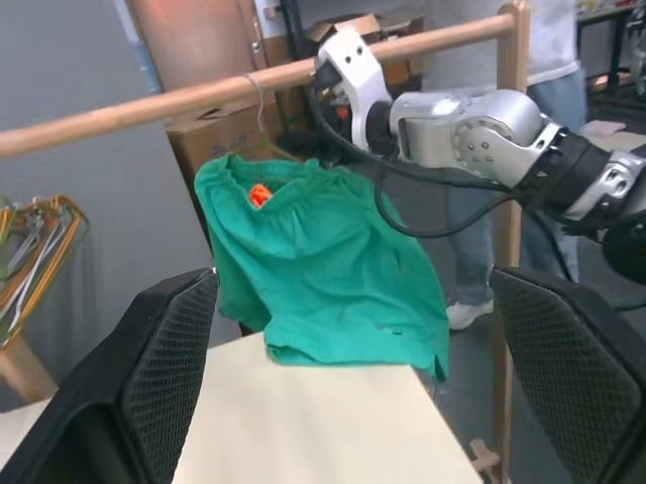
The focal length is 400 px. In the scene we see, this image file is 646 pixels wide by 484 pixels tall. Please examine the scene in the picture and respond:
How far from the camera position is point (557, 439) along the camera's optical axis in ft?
0.24

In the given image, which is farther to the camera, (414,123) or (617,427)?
(414,123)

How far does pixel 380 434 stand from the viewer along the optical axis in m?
0.37

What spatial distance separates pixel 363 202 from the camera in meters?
0.48

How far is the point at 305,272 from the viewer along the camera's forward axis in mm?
524

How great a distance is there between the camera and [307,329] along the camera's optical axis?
1.599 feet

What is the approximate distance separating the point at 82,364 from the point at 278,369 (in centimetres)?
43.5

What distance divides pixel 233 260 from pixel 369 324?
0.711ft

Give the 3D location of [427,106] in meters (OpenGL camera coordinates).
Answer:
(0.084, 0.112, -0.322)

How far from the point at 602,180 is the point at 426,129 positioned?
0.13 meters

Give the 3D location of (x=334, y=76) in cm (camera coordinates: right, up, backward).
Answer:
(0.9, 14.6, -34.3)

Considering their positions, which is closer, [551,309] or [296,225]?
[551,309]

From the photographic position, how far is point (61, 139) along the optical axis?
432mm

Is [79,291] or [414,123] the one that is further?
[79,291]

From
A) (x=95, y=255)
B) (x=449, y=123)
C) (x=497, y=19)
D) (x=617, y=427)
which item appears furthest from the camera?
(x=95, y=255)

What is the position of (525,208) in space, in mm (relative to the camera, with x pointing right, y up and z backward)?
(153, 27, -302)

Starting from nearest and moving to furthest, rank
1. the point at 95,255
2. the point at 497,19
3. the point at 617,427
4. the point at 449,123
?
the point at 617,427 → the point at 449,123 → the point at 497,19 → the point at 95,255

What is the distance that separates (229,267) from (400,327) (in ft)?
0.86

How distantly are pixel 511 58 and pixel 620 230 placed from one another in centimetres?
28.6

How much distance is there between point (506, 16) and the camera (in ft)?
1.45

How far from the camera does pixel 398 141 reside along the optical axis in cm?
35.7

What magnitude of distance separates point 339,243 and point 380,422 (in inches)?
8.45

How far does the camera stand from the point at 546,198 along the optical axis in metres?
0.28
